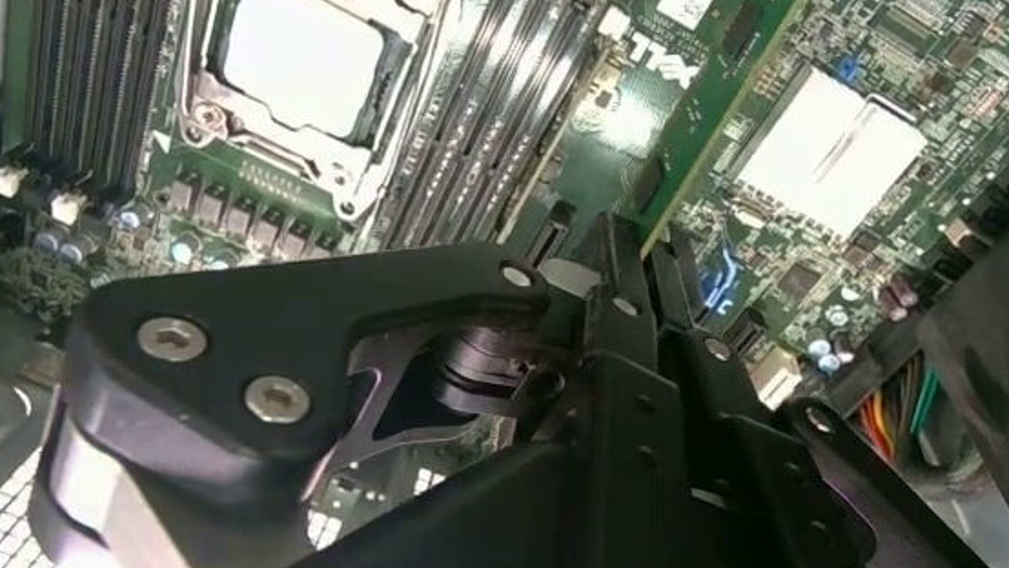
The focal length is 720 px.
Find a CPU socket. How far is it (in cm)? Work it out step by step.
Position in the image: (319, 28)
Edge pixels: (187, 10), (430, 89)
Size in pixels = √((430 − 187)² + (89 − 10)²) = 256 px
Physical size ≈ 7.7 cm
Depth = focal length × physical size ÷ size in pixels = 720 × 7.7 ÷ 256 = 21.7 cm
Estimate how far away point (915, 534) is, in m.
0.10
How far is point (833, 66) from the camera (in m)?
0.22
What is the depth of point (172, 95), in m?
0.24
